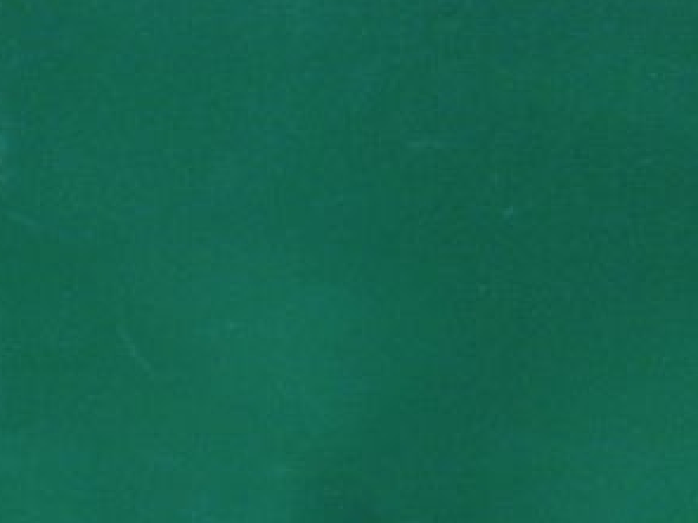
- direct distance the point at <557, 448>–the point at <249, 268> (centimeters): 6.1
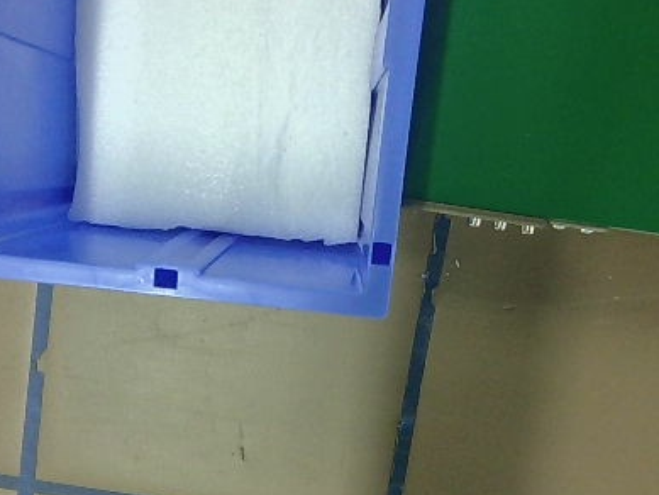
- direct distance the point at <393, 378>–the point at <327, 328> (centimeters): 5.3
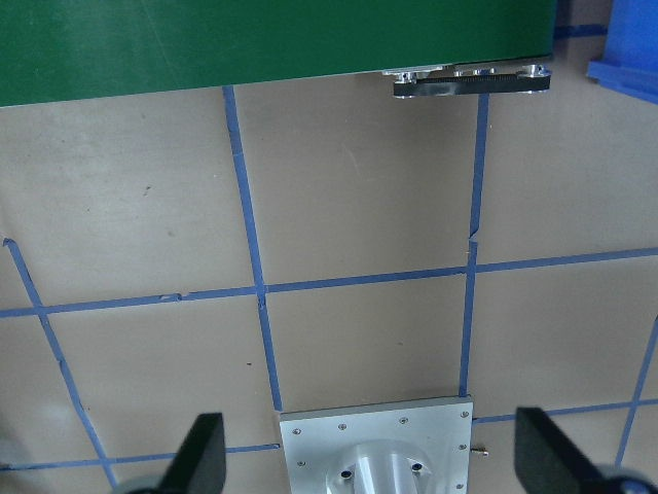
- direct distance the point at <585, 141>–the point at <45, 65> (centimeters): 48.1
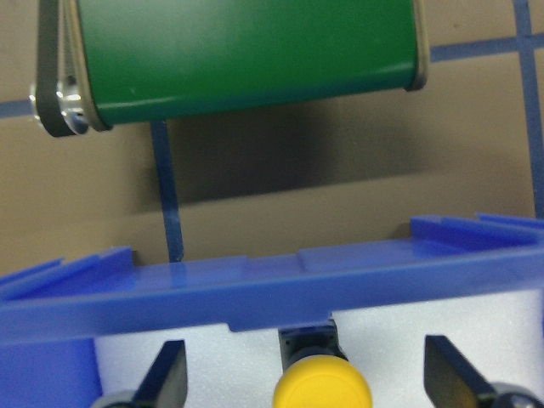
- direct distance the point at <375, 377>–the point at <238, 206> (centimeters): 13.1
